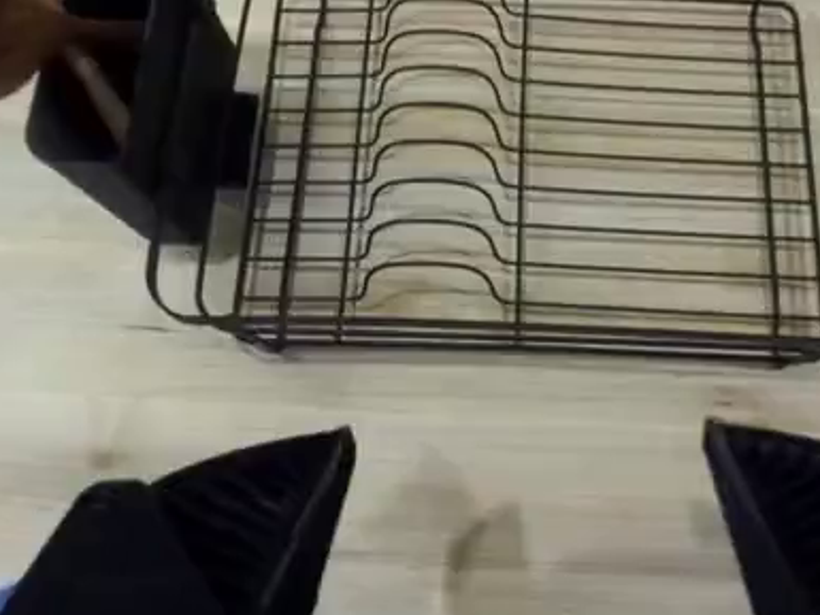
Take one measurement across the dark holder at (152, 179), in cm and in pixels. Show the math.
True span ≈ 12.5 cm
Opposite edges: (35, 91), (253, 133)
Span in pixels = √((253 − 35)² + (133 − 91)²) = 222 px
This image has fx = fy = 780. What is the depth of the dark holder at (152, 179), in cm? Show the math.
Depth = focal length × true span ÷ span in pixels = 780 × 12.5 ÷ 222 = 43.9 cm
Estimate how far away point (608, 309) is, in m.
0.498
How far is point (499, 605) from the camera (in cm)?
44.7
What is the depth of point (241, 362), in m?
0.484
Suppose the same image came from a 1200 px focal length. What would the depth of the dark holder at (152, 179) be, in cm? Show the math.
Depth = focal length × true span ÷ span in pixels = 1200 × 12.5 ÷ 222 = 67.6 cm
